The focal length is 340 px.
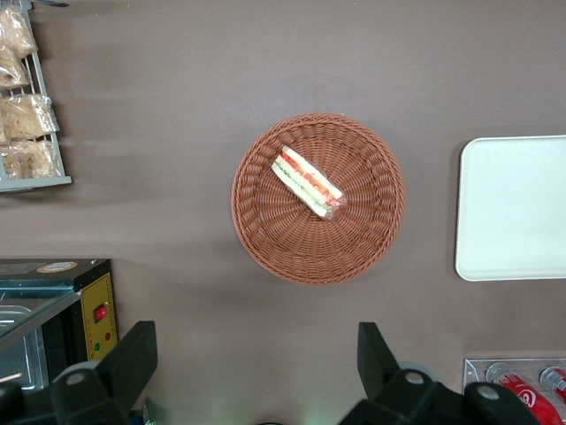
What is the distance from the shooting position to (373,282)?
658 millimetres

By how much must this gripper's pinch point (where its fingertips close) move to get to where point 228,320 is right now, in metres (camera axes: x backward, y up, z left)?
(-0.514, -0.151, 0.100)

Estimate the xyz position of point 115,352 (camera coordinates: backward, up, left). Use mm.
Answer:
(-119, -47, 59)

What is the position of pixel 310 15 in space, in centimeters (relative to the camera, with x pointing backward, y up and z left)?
(-58.0, 34.3, -4.3)

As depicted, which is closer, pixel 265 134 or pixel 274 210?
pixel 265 134

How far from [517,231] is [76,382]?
727 millimetres

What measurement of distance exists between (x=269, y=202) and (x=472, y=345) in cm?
49.3

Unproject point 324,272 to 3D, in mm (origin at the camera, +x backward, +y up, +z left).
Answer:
(-616, -99, -69)

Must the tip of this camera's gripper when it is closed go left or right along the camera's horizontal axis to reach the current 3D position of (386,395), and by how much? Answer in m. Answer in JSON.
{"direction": "right", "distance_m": 0.040}

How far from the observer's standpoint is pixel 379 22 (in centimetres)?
58.0

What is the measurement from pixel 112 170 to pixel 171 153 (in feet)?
0.377

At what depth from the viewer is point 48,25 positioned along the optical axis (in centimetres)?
59.0

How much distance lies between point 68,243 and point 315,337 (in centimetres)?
51.3

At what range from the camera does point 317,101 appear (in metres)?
0.603

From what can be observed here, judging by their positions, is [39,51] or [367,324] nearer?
[367,324]

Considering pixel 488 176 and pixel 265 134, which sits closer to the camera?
pixel 265 134

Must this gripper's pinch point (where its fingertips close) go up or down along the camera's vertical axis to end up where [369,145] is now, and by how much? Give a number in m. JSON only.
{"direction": "up", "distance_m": 0.171}

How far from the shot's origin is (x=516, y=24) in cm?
57.7

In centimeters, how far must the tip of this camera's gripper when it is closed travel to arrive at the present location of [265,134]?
43.8

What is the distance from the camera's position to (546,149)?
608 millimetres

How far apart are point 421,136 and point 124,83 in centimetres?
53.6

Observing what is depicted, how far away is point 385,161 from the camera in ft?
1.861

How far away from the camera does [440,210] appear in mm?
633

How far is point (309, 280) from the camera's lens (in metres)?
0.605

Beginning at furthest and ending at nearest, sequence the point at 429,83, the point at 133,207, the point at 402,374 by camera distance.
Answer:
1. the point at 133,207
2. the point at 429,83
3. the point at 402,374

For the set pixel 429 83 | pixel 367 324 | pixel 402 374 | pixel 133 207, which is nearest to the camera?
pixel 402 374

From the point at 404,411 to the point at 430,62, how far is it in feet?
2.077
